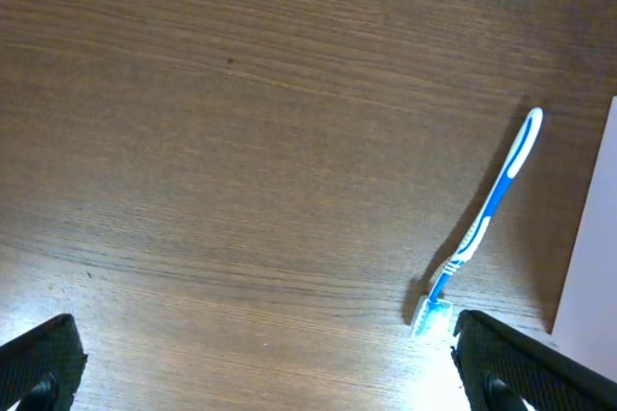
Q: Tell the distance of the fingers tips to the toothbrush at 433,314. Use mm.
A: 247mm
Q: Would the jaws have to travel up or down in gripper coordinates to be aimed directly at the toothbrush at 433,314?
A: down
